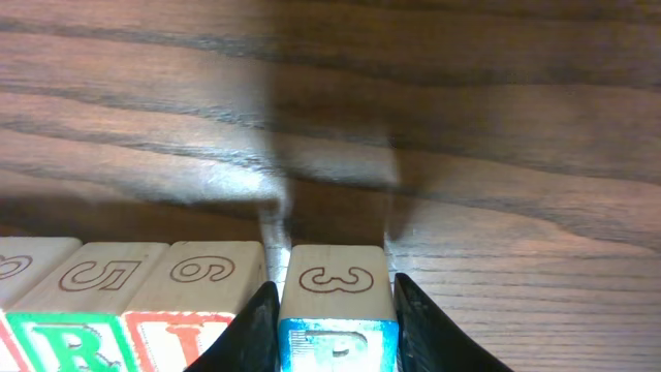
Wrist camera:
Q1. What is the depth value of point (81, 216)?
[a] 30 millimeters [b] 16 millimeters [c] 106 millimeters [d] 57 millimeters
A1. [c] 106 millimeters

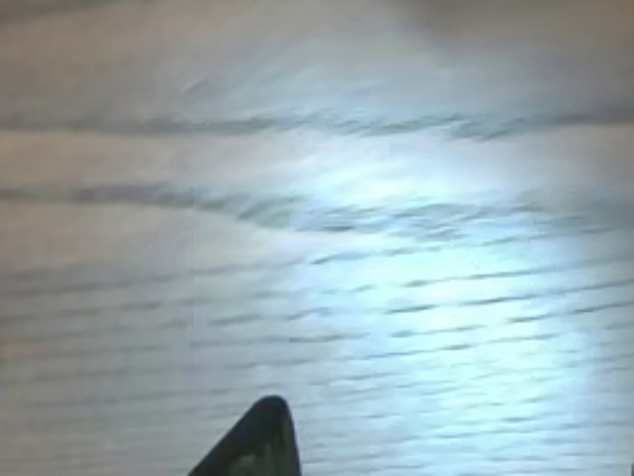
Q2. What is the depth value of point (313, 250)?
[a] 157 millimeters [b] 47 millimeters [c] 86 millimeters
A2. [a] 157 millimeters

